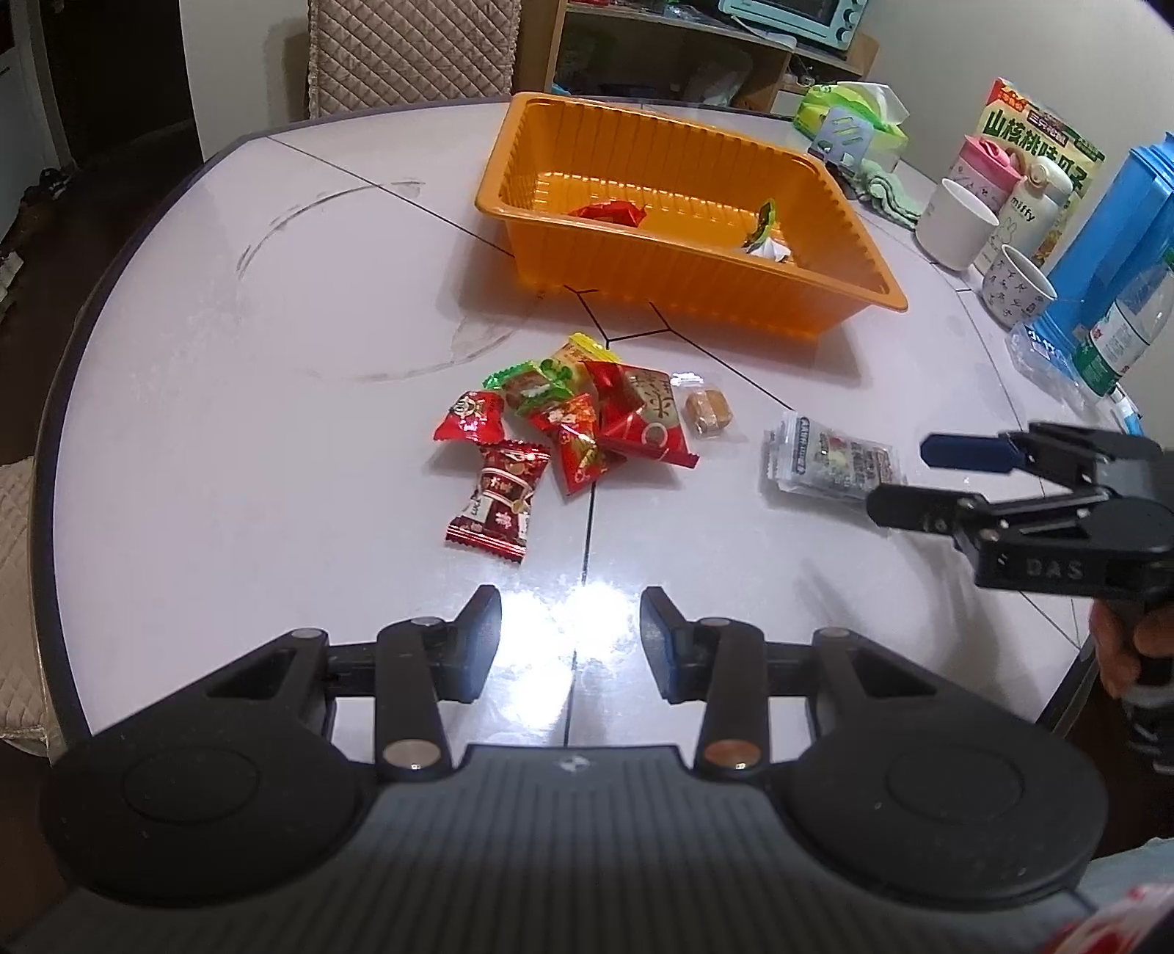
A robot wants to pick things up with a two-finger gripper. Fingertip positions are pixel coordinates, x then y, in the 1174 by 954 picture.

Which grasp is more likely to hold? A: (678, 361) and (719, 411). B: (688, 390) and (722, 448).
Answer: B

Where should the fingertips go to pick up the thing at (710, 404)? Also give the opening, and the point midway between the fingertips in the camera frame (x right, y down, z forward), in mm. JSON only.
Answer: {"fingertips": [[686, 390], [725, 445]], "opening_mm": 40, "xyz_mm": [73, -25, 298]}

